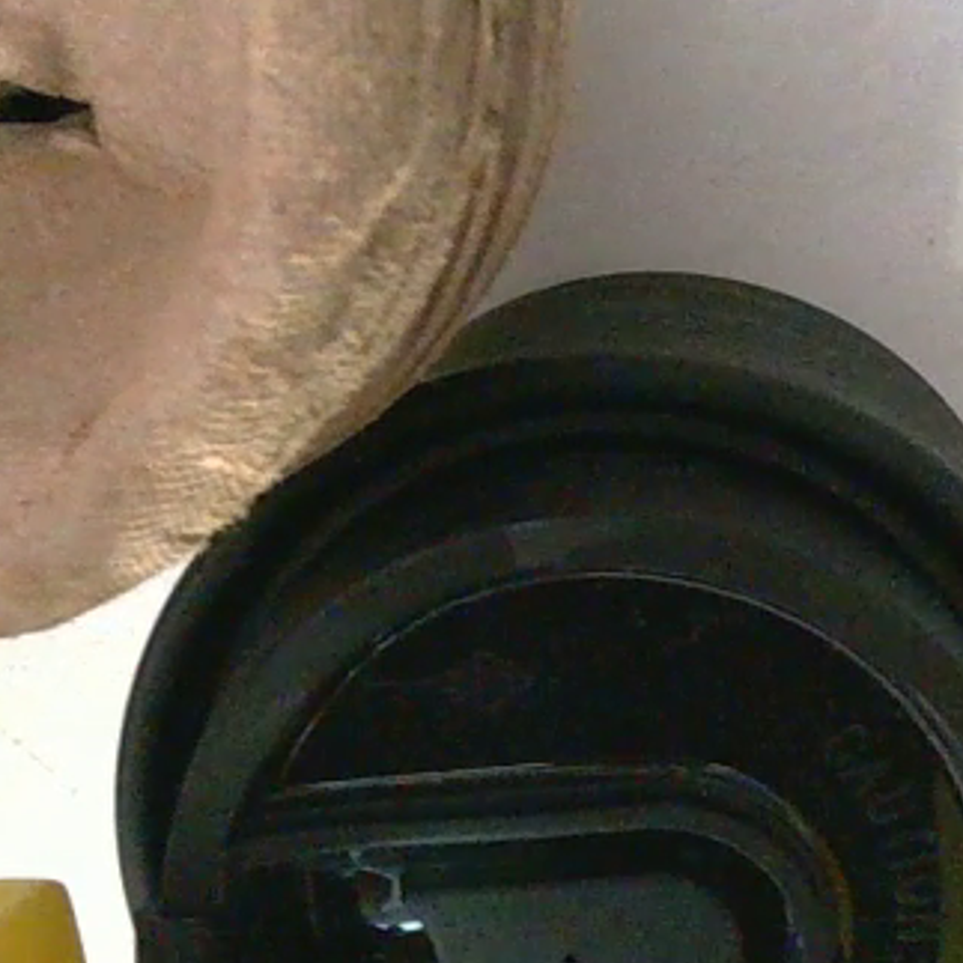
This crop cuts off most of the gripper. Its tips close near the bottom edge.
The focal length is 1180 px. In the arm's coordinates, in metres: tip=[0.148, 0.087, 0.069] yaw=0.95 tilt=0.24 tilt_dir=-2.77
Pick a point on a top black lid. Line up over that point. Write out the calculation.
Top black lid: at (594, 824)
Spot straight below the gripper: (574, 940)
Offset right in the image ≈ 0.002 m
Offset up in the image ≈ 0.013 m
Image right, in the arm's axes = (cos(yaw), sin(yaw)) = (cos(0.95), sin(0.95)) = (0.582, 0.813)
Image up, in the arm's axes = (-sin(yaw), cos(yaw)) = (-0.813, 0.582)
Move = offset right × image right + offset up × image up = 0.002 × (0.582, 0.813) + 0.013 × (-0.813, 0.582) = (-0.009, 0.009) m
New position = tip + move = (0.148, 0.087) + (-0.009, 0.009) = (0.139, 0.096) m
Length of the move = √((-0.009)² + 0.009²) = 0.013 m
Lined up before moving (within 0.02 m)? 0.013 < 0.02, so yes
